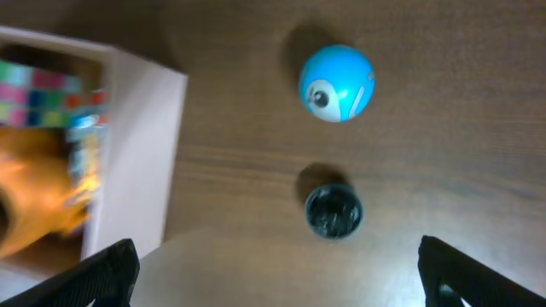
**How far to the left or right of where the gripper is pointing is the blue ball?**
right 1.9 in

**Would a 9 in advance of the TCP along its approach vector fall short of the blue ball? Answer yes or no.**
no

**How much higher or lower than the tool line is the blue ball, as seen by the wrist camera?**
up 1.5 in

